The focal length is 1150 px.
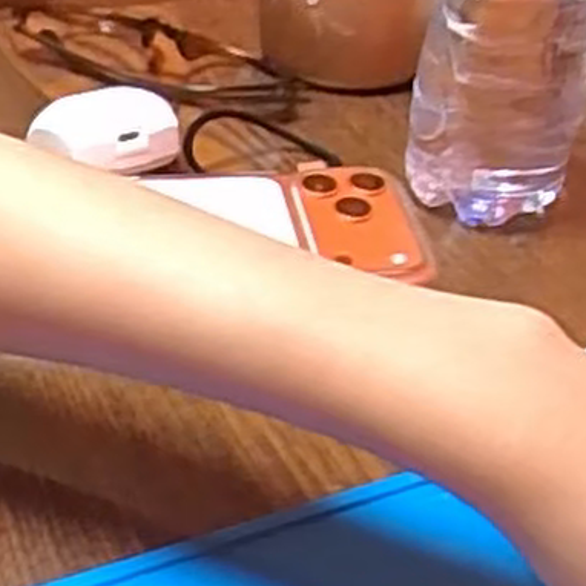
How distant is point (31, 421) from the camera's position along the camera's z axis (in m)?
0.36

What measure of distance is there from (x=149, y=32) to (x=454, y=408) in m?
0.36

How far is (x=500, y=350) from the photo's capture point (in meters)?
0.25

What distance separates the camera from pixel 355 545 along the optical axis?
32.2cm

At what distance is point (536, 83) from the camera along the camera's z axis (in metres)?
0.43

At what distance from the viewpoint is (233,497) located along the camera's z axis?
0.33 m

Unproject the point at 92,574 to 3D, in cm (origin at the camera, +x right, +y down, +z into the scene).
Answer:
(-5.4, 7.6, 30.6)

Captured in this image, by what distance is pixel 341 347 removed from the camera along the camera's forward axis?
24.9cm

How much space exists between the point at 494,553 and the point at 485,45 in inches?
7.71

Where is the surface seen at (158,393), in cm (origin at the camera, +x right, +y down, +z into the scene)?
(-4.3, 3.3, 36.9)

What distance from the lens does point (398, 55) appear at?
553 mm

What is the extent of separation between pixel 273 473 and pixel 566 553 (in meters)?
0.12

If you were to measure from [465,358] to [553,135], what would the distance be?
0.751ft

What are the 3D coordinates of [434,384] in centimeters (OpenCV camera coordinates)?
(3.0, 2.0, 24.4)

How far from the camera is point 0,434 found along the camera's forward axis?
0.35m

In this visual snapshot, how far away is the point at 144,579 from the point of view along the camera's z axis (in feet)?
1.01
